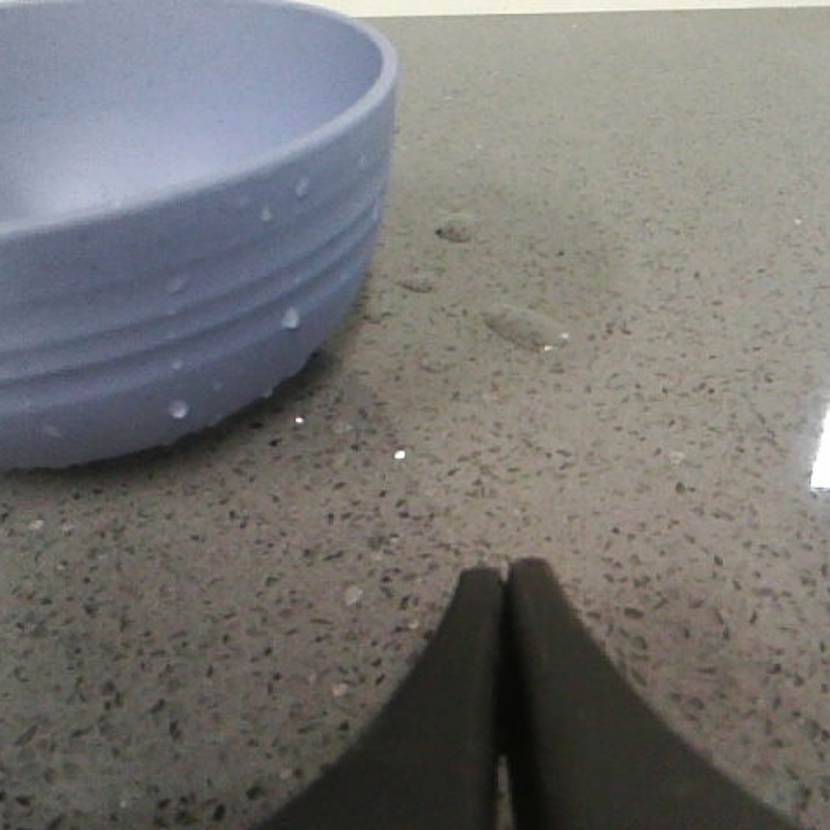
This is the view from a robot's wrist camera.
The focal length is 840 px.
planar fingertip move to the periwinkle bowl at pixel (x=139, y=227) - Left by 5.4cm, then up by 5.1cm
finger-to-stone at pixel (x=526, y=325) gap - 12.8cm
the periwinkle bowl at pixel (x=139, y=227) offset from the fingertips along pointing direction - 2.7cm
